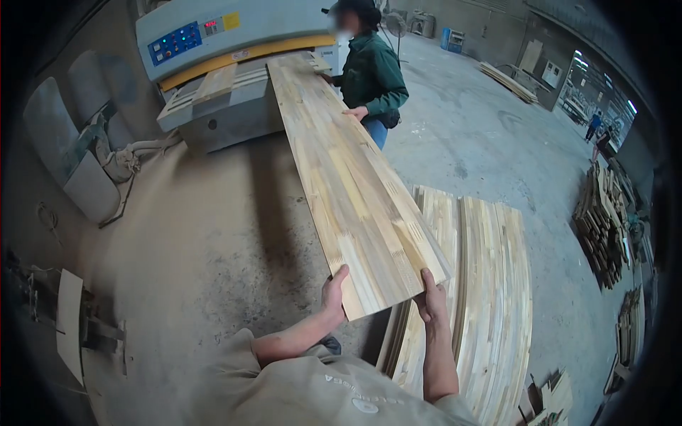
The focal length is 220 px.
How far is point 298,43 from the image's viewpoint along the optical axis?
61.44 inches

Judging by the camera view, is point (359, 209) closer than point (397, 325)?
Yes

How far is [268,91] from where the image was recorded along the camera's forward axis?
6.147 ft

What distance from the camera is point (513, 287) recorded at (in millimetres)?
1027

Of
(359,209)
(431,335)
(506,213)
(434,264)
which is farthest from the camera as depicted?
(506,213)

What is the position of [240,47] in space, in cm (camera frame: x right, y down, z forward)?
(-89.8, -161.0, 143.9)

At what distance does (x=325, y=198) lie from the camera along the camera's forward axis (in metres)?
0.628

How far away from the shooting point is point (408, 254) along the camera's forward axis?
0.532 m

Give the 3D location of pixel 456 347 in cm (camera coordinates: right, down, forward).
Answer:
(65.5, 71.2, 88.9)

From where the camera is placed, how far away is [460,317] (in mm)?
987

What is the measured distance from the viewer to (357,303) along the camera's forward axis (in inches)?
18.43

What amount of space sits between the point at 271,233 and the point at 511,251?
190.5 centimetres

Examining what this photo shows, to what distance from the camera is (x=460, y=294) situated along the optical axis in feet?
3.588

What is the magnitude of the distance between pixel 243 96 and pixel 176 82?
1.107m

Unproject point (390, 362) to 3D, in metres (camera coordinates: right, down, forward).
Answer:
(0.303, 0.810, 0.985)

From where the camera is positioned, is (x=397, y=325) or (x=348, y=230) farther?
(x=397, y=325)

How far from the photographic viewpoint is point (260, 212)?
1873mm

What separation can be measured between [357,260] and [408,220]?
0.188 m

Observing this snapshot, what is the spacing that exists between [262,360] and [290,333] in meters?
0.089

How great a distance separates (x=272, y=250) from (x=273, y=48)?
1.885 metres

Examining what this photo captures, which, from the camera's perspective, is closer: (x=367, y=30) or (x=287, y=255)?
(x=367, y=30)

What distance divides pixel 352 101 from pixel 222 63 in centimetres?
157.9

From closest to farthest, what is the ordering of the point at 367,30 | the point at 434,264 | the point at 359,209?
1. the point at 434,264
2. the point at 359,209
3. the point at 367,30
